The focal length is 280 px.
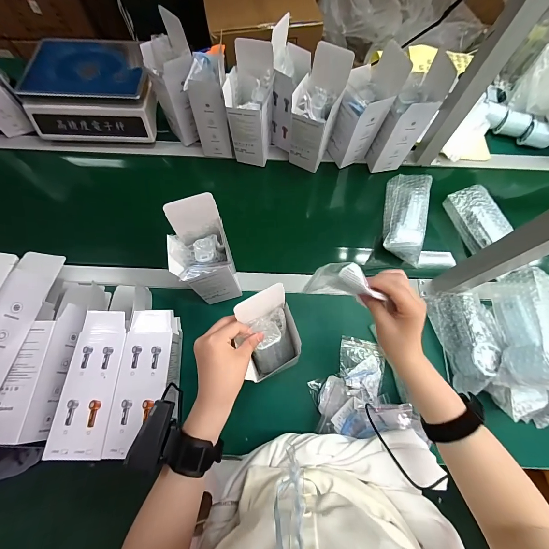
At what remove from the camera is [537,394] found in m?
0.46

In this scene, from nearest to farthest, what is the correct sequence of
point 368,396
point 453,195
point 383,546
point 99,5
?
point 383,546
point 368,396
point 453,195
point 99,5

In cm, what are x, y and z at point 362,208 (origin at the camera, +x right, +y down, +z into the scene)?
(25.6, -19.4, 81.3)

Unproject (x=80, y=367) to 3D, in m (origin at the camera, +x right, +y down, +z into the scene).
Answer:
(-0.274, 0.132, 0.395)

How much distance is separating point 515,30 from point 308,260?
2.357 ft

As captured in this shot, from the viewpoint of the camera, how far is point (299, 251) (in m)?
1.01

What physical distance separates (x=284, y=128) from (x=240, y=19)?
62.3 centimetres

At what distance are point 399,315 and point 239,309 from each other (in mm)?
186

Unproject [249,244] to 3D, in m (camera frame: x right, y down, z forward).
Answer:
(-0.089, -0.106, 0.975)

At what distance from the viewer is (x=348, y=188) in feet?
2.60

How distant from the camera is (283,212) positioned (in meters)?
0.91

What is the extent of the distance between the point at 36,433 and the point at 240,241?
70.2 cm

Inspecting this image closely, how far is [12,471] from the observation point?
93.6 centimetres

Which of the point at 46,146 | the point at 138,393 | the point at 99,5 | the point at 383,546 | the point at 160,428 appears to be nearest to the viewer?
the point at 383,546

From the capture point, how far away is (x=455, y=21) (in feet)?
4.03

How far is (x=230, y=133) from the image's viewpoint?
2.024 feet

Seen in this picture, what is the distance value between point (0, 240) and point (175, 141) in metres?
1.48

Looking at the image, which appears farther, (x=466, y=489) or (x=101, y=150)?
(x=101, y=150)

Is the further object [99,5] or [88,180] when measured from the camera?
[99,5]

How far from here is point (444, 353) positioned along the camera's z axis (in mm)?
538

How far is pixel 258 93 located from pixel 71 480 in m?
1.72

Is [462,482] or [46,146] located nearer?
[462,482]

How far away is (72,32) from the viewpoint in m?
1.12
